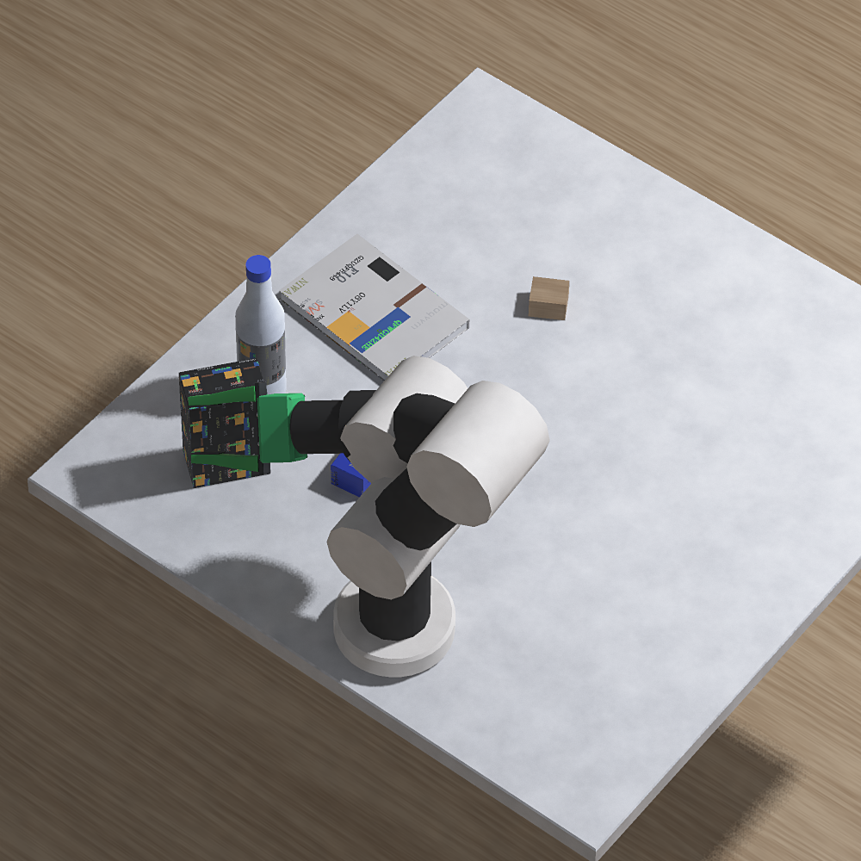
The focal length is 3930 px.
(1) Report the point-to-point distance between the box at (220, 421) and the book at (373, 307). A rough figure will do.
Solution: 0.3 m
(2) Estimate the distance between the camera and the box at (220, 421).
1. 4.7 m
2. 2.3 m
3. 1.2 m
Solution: 1
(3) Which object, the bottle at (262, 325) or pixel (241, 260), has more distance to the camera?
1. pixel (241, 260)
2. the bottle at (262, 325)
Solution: 1
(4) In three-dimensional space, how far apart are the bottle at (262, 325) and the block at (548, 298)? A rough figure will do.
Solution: 0.4 m
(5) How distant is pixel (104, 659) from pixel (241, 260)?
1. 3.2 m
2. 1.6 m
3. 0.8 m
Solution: 3
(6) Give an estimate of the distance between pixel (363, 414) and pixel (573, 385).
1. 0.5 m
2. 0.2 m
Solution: 1
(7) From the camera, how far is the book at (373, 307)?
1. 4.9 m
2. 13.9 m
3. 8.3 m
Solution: 1
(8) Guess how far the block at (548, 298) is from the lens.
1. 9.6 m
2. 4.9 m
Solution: 2
